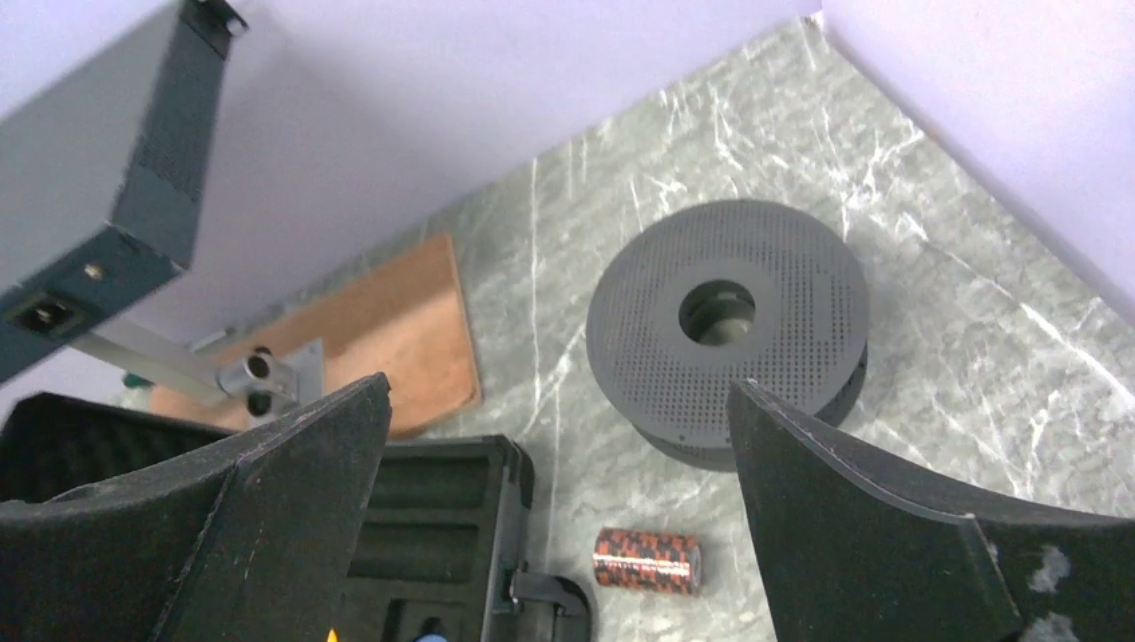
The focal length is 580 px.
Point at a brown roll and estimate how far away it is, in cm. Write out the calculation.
Location: (640, 561)
Opposite edges: (593, 555), (701, 566)
Size in pixels = sqrt((701 - 593)^2 + (566 - 555)^2) = 109 px
True size: about 7.2 cm
Depth = focal length * true size / size in pixels = 580 * 7.2 / 109 = 38.3 cm
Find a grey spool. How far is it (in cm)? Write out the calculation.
Location: (731, 297)
Opposite edges: (600, 386), (862, 273)
Size in pixels = sqrt((862 - 600)^2 + (386 - 273)^2) = 285 px
True size: about 19.5 cm
Depth = focal length * true size / size in pixels = 580 * 19.5 / 285 = 39.7 cm
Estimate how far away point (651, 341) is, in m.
0.423
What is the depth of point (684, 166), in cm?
57.9
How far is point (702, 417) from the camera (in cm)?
38.3
